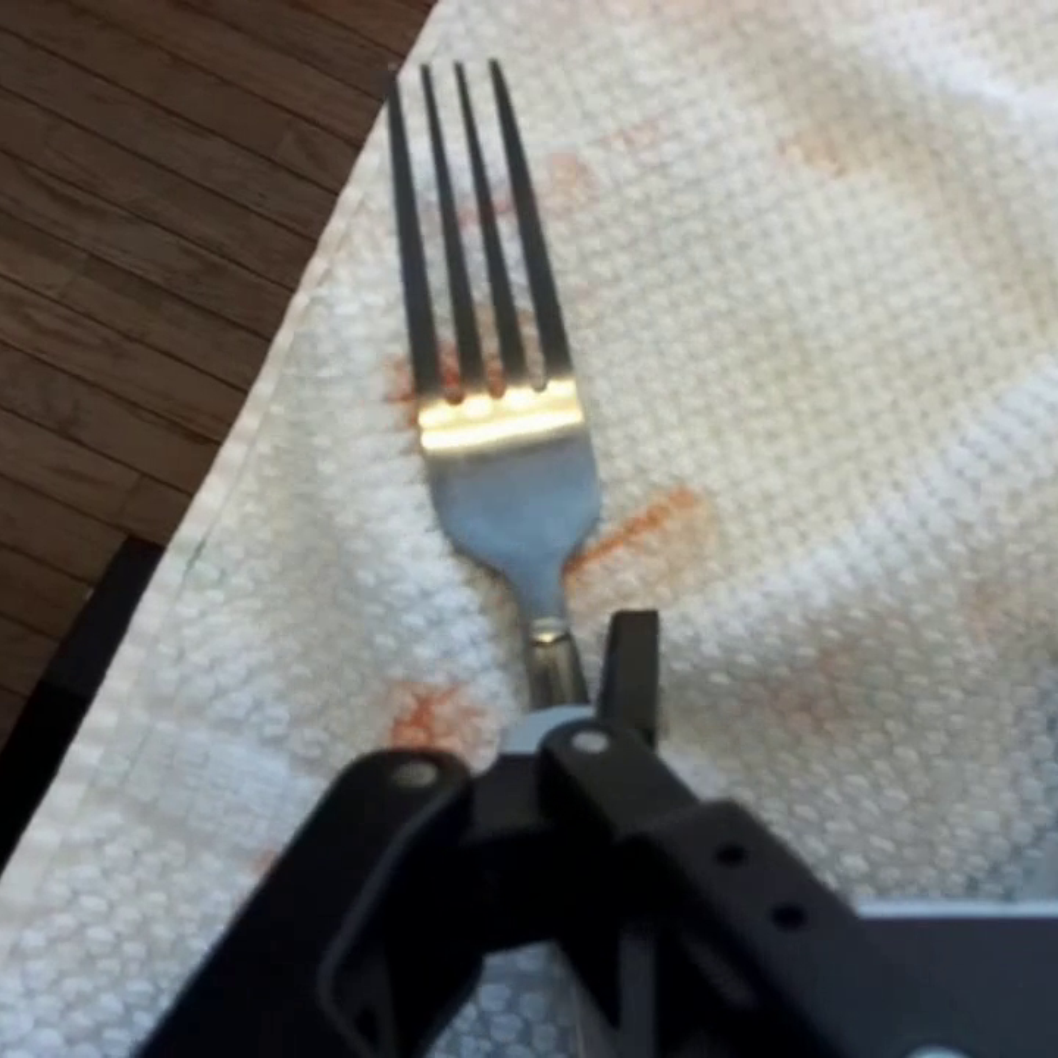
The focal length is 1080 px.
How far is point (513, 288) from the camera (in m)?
0.180
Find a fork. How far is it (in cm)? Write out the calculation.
Position in the image: (503, 435)
Edges: (416, 402), (571, 371)
Apparent size = √((571 − 416)² + (402 − 371)²) = 158 px
True size ≈ 2.6 cm
Distance = focal length × true size / apparent size = 1080 × 2.6 / 158 = 17.8 cm
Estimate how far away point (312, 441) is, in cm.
17.4
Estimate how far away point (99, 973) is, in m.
0.158
